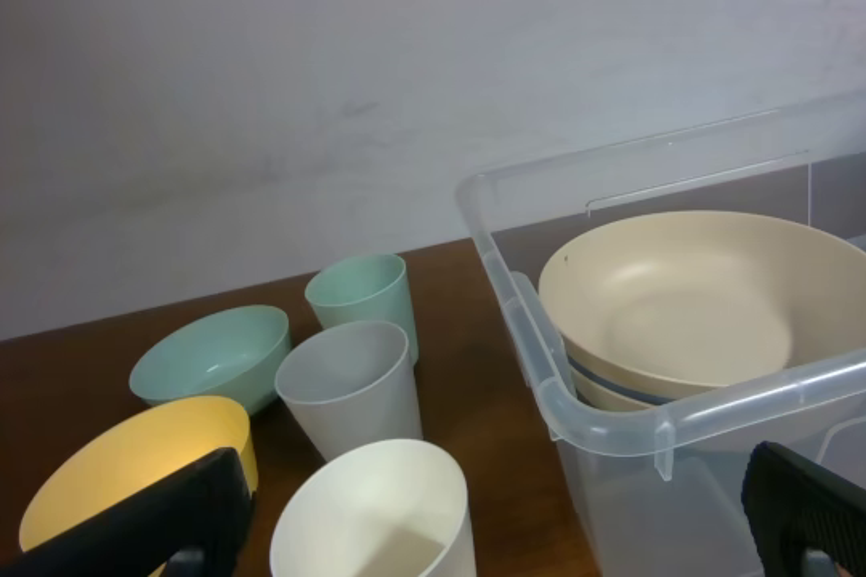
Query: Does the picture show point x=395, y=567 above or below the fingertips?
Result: below
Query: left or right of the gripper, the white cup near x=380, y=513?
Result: left
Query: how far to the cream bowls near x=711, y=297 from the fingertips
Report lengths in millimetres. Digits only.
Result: 335
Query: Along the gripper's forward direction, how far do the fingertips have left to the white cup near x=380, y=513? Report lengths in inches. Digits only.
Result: 4.1
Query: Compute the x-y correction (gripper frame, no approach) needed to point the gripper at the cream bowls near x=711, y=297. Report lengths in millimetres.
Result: right: 156, down: 104
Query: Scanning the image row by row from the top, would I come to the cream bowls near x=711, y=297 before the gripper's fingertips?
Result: yes
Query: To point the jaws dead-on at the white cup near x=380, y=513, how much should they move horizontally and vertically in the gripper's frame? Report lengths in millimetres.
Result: left: 58, down: 133
